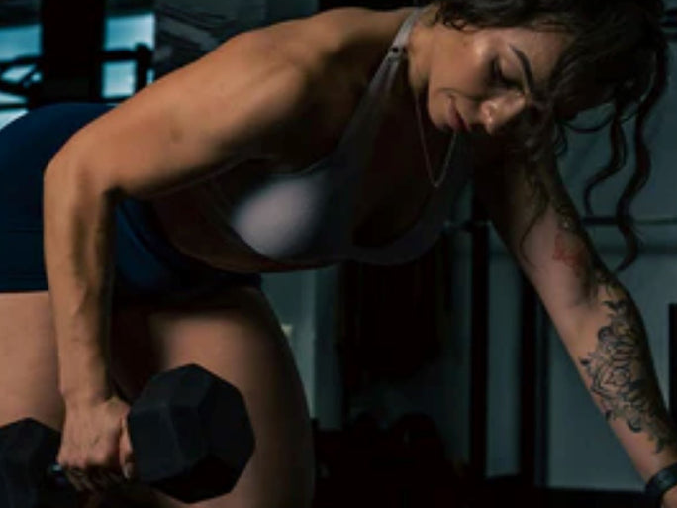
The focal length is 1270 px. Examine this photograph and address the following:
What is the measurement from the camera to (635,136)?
1.40 metres

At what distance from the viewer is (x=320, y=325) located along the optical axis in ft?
15.2

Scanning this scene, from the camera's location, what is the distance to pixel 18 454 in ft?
4.22

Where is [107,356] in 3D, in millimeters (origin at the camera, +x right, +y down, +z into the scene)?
(-235, 105, 1289)

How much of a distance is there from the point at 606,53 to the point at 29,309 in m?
0.75

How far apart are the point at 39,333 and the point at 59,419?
0.11 m

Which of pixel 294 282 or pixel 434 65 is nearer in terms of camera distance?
pixel 434 65

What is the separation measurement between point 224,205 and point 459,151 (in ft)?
0.94

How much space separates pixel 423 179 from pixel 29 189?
502 millimetres

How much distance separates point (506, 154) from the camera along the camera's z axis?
1.59 m

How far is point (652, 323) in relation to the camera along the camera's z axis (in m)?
5.09

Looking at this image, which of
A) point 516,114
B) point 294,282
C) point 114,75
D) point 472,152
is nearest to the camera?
point 516,114

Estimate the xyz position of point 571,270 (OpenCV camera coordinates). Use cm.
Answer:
(29, 2, 157)

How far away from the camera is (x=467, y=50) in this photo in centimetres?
125

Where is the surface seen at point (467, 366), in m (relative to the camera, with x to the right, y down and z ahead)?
(0.56, 0.49, 5.52)

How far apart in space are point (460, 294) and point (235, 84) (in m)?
4.30

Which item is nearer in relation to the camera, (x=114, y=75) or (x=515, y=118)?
(x=515, y=118)

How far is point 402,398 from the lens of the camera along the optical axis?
5418 millimetres

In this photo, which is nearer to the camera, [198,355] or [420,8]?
[420,8]

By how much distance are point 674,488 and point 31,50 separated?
7.46m

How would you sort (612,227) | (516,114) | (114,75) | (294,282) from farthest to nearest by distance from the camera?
(114,75)
(612,227)
(294,282)
(516,114)

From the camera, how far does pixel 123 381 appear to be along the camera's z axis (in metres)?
1.67

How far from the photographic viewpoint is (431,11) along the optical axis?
1.35 meters
